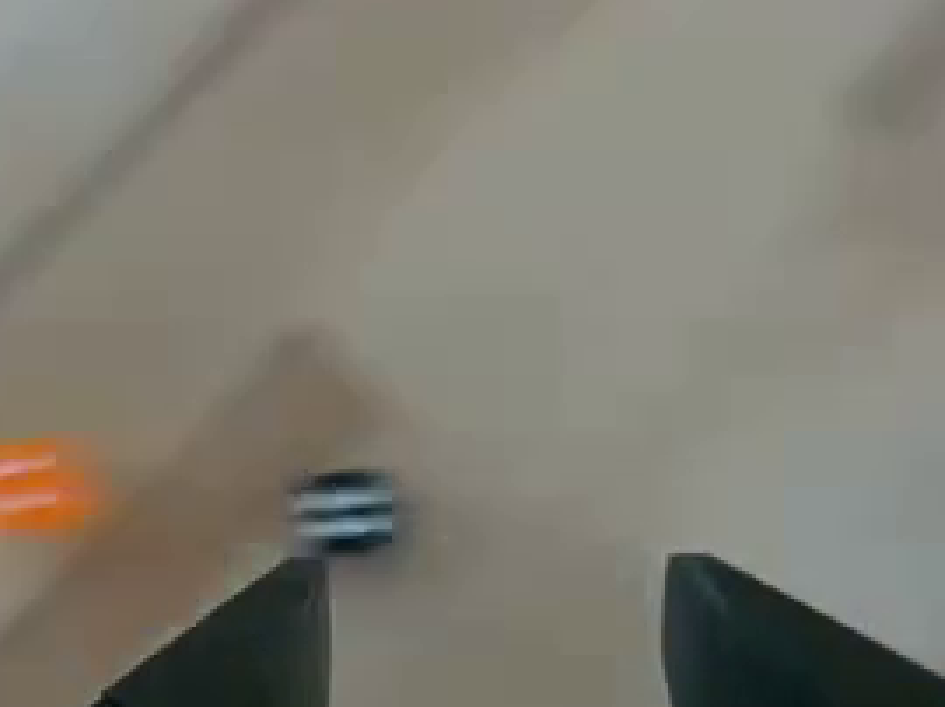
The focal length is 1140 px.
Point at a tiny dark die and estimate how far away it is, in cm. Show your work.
Pixel: (348, 509)
Edges: (296, 519), (397, 507)
Apparent span = sqrt((397 - 296)^2 + (519 - 507)^2) = 102 px
Actual span: about 1.7 cm
Distance = focal length * actual span / apparent span = 1140 * 1.7 / 102 = 19.0 cm
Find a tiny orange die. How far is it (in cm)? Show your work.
Pixel: (22, 488)
Edges: (33, 439), (33, 533)
Apparent span = 533 - 439 = 94 px
Actual span: about 1.6 cm
Distance = focal length * actual span / apparent span = 1140 * 1.6 / 94 = 19.4 cm
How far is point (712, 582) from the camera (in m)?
0.10
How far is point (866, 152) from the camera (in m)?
0.21
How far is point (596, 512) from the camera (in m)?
0.20
